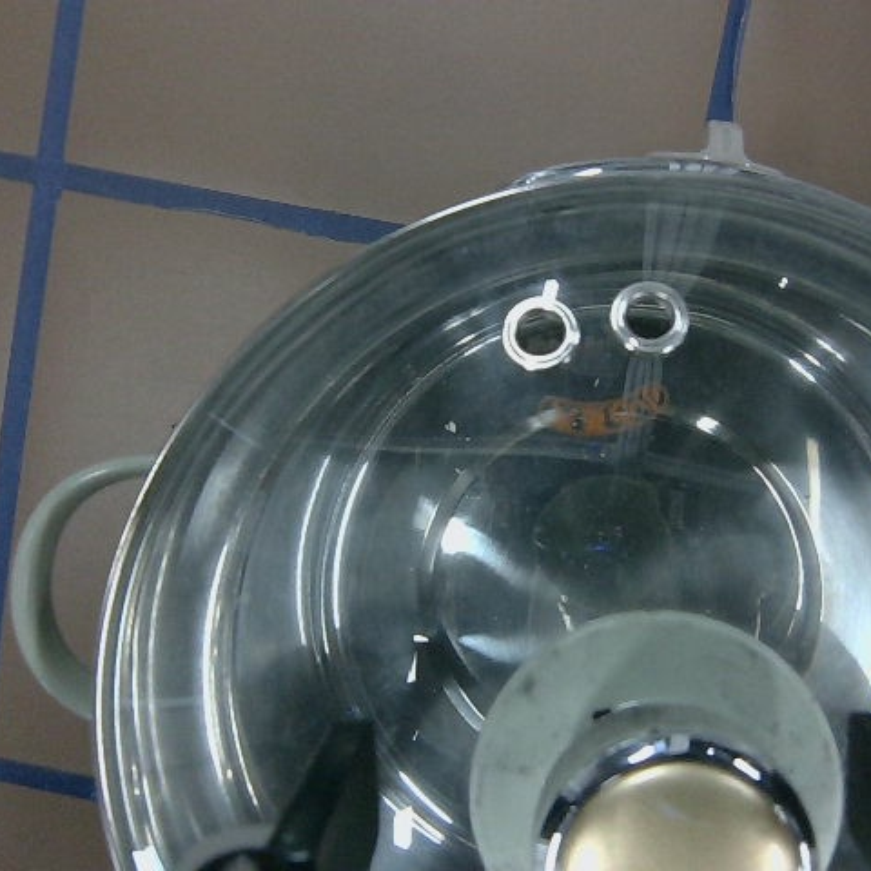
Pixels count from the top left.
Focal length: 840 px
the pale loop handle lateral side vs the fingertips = left
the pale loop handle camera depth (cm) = 20
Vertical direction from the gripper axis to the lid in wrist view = up
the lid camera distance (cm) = 23
